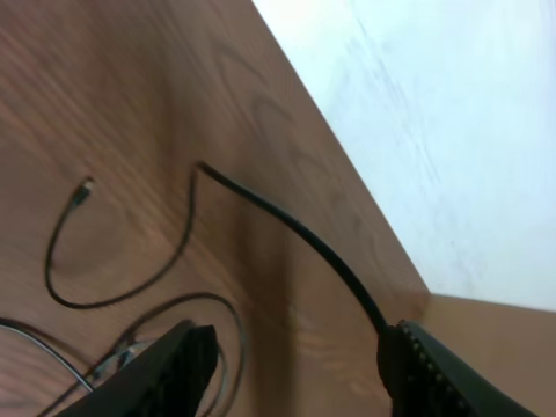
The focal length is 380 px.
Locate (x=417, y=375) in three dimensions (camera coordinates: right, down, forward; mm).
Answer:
(30, 37, 80)

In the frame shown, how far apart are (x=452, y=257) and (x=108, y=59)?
2.575 ft

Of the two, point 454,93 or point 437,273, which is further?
point 437,273

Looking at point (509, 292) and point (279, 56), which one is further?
point (509, 292)

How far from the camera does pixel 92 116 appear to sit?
384 millimetres

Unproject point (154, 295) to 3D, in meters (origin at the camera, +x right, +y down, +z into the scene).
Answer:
(-0.141, 0.100, 0.440)

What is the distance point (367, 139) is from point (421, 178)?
0.126 meters

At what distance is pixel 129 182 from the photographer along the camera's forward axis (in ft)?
1.361

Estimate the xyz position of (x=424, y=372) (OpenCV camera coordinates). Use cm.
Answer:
(3.0, 3.4, 7.6)

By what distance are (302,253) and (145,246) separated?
0.918 ft

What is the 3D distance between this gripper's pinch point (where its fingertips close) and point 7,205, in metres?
0.341

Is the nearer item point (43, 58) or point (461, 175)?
point (43, 58)

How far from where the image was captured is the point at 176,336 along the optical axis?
0.084 metres

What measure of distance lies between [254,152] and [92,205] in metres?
0.233

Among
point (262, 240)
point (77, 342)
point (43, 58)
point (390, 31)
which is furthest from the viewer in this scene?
point (262, 240)

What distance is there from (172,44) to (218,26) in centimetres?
8.1

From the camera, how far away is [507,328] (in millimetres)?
880

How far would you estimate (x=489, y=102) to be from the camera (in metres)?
0.490

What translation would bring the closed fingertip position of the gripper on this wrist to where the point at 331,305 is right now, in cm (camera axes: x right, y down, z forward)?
(9.7, 14.7, 60.5)

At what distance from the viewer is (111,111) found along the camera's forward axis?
0.398 m

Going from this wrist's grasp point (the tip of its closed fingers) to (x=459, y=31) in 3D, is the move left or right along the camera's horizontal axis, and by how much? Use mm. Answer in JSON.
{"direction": "right", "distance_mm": 212}

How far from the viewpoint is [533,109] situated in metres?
0.469

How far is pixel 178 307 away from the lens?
0.464m

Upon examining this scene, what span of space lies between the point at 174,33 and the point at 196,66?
0.044 metres

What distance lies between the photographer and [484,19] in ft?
1.343

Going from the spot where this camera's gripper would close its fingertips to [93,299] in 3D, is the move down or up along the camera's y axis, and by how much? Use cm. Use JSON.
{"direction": "down", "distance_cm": 5.8}

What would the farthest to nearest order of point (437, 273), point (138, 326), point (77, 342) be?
point (437, 273)
point (138, 326)
point (77, 342)
